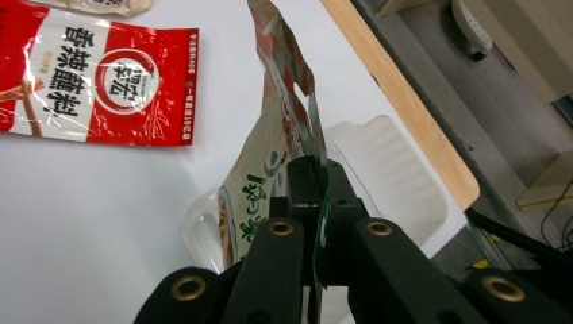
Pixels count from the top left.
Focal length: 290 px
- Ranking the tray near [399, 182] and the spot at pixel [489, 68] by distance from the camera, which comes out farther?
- the spot at pixel [489, 68]
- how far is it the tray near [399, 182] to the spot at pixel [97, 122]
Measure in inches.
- 13 inches
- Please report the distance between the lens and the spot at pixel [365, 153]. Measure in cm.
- 36 centimeters
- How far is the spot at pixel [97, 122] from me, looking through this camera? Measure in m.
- 0.30 meters
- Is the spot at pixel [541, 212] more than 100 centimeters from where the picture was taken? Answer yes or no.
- yes
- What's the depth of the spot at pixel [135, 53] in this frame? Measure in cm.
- 34 centimeters
